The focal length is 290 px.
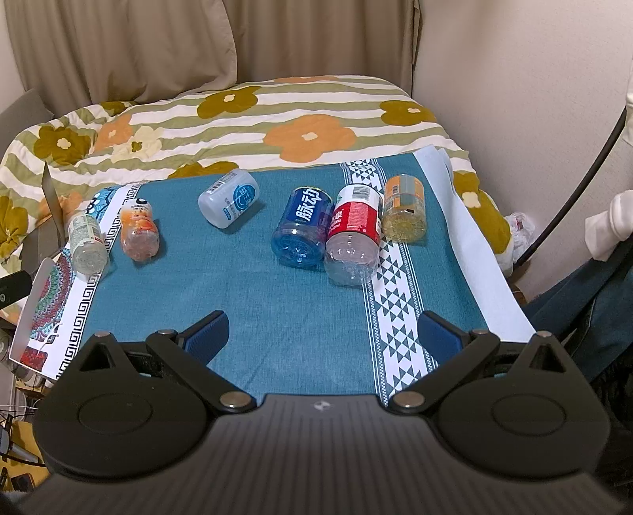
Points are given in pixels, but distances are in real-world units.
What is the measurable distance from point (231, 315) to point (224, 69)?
1.261 m

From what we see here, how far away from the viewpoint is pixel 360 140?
862 mm

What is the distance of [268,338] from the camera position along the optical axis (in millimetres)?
318

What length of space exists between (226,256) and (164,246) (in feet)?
0.356

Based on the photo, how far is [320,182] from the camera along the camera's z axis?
0.477 m

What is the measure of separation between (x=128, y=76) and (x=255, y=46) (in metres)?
0.726

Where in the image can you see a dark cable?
[576,193]

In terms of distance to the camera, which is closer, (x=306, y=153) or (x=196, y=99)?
(x=306, y=153)

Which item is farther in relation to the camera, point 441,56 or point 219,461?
point 441,56

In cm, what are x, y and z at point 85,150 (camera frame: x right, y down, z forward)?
(-108.2, -44.6, 97.9)

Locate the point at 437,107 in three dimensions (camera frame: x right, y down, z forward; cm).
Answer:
(50.0, -59.8, 109.2)

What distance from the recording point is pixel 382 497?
0.032 metres

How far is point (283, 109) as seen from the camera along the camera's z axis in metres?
0.997

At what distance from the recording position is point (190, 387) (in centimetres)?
6.0

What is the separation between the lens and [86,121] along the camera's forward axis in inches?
41.96

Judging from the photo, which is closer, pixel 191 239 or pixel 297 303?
pixel 297 303

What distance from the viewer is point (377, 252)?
0.335 metres

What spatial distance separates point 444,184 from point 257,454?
45.7 cm
